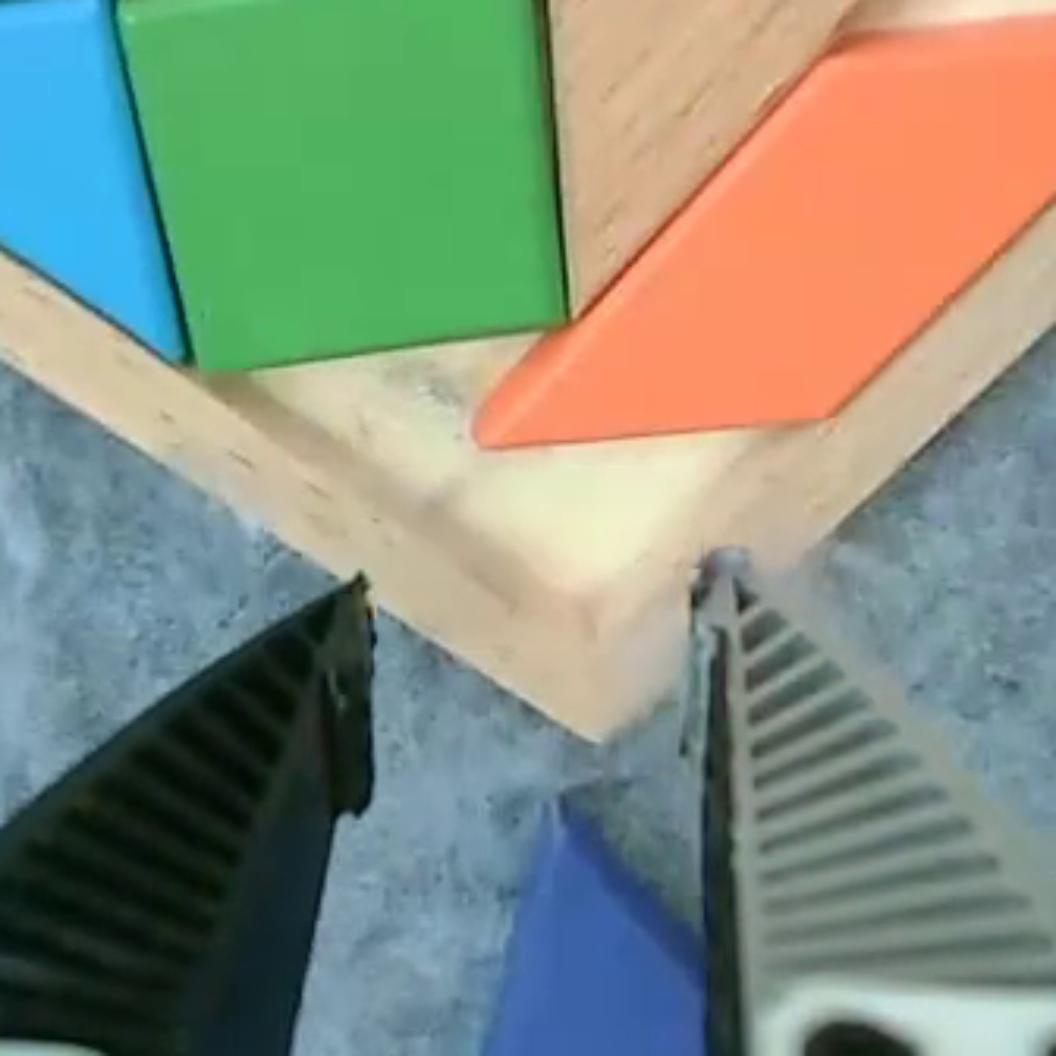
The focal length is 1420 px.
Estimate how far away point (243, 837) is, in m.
0.098
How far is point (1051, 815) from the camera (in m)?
0.171
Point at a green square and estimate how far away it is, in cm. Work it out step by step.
Position in the image: (344, 117)
Edges: (155, 183), (547, 128)
Size in the image = √((547 − 155)² + (183 − 128)²) = 396 px
Real size ≈ 3.5 cm
Depth = focal length × real size ÷ size in the image = 1420 × 3.5 ÷ 396 = 12.6 cm
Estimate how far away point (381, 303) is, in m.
0.132
